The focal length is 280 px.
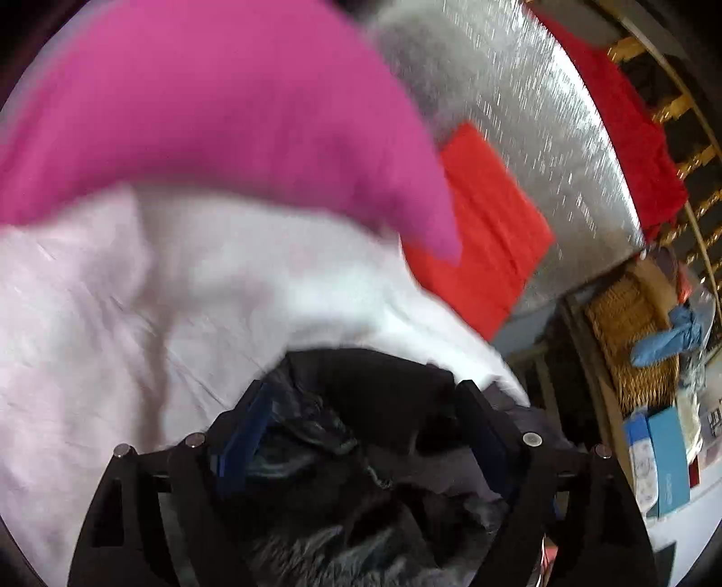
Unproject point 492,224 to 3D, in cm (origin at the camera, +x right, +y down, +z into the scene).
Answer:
(30.0, -19.4, 55.7)

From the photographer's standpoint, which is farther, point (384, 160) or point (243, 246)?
point (243, 246)

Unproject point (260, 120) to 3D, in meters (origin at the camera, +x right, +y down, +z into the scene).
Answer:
(-0.049, -0.093, 0.106)

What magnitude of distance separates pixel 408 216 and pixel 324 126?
12.1 centimetres

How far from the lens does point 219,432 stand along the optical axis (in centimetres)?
7.4

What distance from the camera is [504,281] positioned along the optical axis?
596 millimetres

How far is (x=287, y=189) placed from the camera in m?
0.168

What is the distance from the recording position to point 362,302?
0.297 m

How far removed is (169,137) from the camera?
3.40 inches

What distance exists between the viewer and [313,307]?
260 mm

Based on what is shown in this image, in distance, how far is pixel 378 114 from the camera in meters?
0.151

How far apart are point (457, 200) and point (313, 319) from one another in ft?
1.408

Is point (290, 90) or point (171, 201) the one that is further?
point (171, 201)

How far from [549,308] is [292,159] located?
1029mm

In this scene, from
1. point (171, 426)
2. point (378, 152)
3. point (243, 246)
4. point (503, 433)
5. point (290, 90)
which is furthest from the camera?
point (243, 246)

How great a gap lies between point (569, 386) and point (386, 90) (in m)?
1.102

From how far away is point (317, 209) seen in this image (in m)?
0.231

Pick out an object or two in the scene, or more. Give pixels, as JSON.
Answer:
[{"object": "white sheet", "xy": [113, 294]}, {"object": "dark garment", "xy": [361, 398]}]
